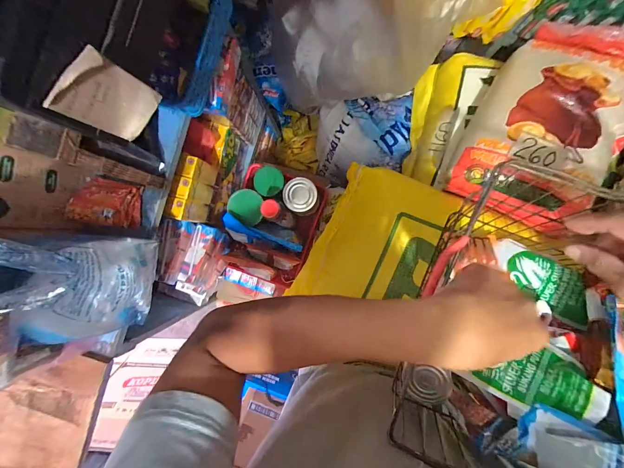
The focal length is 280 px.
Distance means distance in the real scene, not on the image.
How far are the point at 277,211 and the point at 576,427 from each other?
0.486m

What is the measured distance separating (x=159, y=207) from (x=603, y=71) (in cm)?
73.4

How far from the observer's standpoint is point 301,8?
485mm

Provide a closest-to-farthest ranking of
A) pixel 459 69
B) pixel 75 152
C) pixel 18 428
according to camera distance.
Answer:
pixel 75 152 < pixel 18 428 < pixel 459 69

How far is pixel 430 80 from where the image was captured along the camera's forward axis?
0.648 m

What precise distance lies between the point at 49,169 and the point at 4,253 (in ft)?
0.560

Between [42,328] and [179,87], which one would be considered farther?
[179,87]

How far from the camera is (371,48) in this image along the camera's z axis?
450mm

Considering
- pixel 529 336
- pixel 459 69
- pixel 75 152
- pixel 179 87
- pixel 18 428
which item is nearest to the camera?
pixel 529 336

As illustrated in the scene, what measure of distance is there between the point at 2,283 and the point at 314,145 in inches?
31.49

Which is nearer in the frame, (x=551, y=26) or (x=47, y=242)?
(x=47, y=242)

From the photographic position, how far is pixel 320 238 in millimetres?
568

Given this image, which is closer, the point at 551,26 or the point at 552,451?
the point at 552,451

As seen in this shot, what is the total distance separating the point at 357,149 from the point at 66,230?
62.7cm

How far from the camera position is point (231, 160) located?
66.3cm

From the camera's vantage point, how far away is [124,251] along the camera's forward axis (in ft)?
1.178

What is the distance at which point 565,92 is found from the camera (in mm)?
438

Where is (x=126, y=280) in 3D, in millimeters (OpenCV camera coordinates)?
(-223, 56, 337)

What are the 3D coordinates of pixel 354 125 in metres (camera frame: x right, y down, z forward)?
(0.110, -0.282, 0.724)

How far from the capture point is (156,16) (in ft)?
0.991

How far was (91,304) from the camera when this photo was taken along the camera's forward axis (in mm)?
317

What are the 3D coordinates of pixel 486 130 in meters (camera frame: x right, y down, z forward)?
(0.302, -0.179, 0.484)

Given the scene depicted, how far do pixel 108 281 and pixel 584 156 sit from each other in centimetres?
69.2
